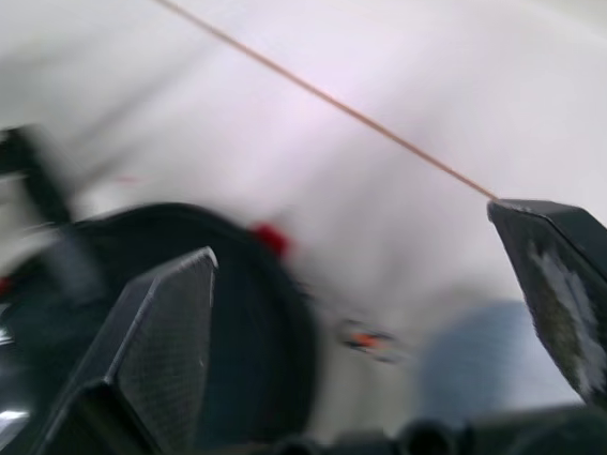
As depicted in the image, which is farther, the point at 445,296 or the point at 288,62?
the point at 288,62

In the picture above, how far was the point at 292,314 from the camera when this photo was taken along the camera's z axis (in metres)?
0.202

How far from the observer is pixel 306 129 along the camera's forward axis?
261 millimetres

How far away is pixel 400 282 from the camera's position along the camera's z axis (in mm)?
214

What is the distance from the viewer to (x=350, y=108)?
27.1 cm

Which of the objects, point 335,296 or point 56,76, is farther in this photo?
point 56,76

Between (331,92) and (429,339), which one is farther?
(331,92)

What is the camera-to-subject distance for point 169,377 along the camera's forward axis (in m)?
0.073

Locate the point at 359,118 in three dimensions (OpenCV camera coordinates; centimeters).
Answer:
(3.6, -7.0, 26.8)

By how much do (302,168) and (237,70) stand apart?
0.092 m

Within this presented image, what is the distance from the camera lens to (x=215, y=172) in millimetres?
242

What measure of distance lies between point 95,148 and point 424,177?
0.196 m

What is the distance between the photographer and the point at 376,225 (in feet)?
0.756

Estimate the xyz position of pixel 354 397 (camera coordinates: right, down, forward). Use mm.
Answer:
(22, 74, 184)

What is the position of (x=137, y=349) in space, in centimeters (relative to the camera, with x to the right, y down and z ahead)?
(-2.6, 1.9, 6.6)

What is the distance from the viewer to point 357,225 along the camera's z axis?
229mm

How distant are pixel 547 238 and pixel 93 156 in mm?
243

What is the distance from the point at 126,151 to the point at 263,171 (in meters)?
0.083

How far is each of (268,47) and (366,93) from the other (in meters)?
0.078

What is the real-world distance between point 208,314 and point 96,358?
1.44 inches

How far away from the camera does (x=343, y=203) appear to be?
235 millimetres
